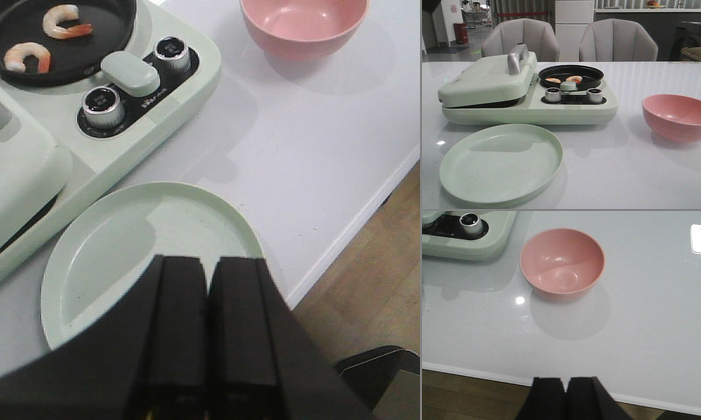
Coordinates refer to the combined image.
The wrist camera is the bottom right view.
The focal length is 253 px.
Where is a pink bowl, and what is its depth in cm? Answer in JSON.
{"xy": [561, 259], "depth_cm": 45.1}
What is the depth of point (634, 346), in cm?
39.6
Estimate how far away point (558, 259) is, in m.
0.450
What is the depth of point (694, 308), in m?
0.427
